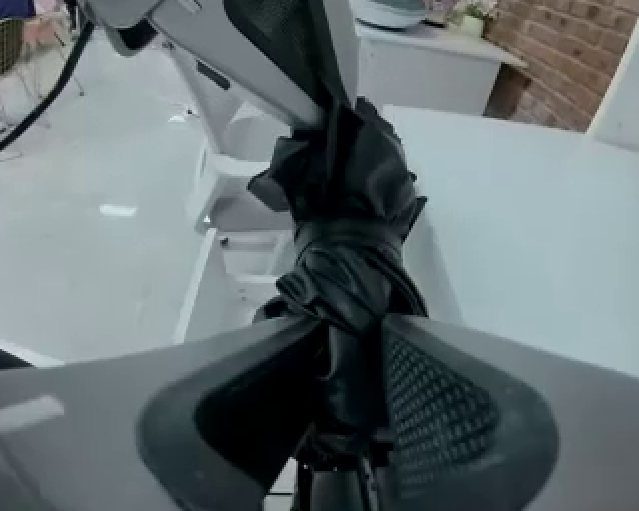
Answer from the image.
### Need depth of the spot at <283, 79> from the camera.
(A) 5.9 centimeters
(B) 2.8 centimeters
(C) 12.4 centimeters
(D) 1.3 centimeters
(C)

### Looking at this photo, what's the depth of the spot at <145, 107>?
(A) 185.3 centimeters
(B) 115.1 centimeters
(A)

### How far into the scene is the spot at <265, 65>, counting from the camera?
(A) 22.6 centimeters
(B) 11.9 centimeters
(B)

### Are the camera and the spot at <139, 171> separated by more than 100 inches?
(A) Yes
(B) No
(B)

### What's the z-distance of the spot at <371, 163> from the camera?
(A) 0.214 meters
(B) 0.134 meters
(B)

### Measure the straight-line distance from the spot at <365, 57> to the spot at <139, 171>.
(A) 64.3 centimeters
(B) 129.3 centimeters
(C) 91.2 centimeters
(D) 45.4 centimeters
(B)

